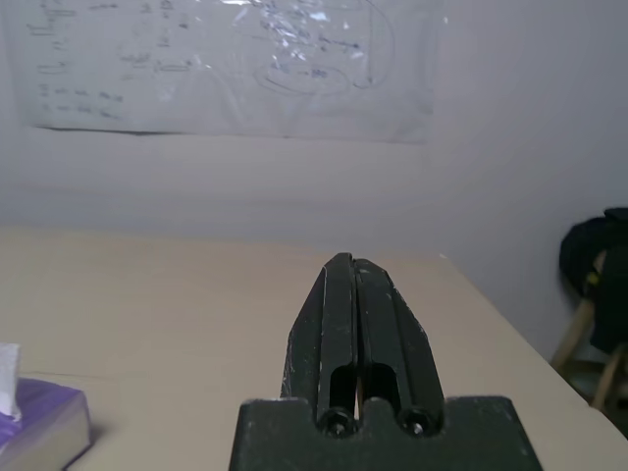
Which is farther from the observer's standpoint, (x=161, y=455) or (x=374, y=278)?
(x=161, y=455)

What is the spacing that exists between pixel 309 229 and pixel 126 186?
2.315ft

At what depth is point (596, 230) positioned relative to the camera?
124.0cm

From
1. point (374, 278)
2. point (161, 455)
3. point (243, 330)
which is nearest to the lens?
point (374, 278)

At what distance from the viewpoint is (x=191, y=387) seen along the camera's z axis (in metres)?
0.456

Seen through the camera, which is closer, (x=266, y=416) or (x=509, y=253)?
(x=266, y=416)

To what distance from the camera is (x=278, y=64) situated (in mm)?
1306

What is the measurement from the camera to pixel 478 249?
1.430 m

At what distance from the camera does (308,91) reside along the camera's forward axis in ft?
4.341

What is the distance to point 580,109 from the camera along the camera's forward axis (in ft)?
4.214

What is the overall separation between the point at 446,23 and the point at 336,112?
451 millimetres

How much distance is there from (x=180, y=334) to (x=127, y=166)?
105.7 centimetres

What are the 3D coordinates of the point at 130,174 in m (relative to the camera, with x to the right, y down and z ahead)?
(-0.660, -0.226, 1.433)

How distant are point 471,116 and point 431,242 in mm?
462

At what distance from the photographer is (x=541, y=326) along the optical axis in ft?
4.919

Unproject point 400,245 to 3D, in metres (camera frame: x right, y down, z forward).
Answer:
(0.346, 0.040, 1.441)

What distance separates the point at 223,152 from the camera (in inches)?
54.83

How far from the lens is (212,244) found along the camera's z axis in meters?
1.042

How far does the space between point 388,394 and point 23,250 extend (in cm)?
111.0

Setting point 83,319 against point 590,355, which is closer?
point 83,319

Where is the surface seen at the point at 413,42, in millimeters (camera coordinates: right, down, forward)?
(348, -632, 1262)

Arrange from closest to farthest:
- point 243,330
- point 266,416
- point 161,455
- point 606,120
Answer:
1. point 266,416
2. point 161,455
3. point 243,330
4. point 606,120

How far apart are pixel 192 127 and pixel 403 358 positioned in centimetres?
142.2
